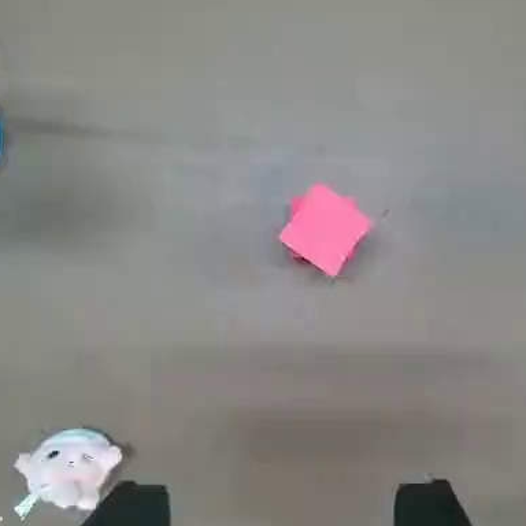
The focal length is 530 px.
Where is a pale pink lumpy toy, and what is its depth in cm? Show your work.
Pixel: (69, 466)
Edge pixels: (22, 476), (117, 465)
Size in the image = √((117 - 22)² + (476 - 465)²) = 96 px
True size ≈ 9.9 cm
Depth = focal length × true size / size in the image = 530 × 9.9 / 96 = 54.7 cm
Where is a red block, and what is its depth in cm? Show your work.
Pixel: (325, 230)
Edge pixels: (299, 258), (344, 196)
Size in the image = √((344 - 299)² + (258 - 196)²) = 77 px
True size ≈ 6.6 cm
Depth = focal length × true size / size in the image = 530 × 6.6 / 77 = 45.4 cm
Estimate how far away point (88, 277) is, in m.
0.581
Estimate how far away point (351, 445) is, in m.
0.614
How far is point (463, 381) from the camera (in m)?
0.608
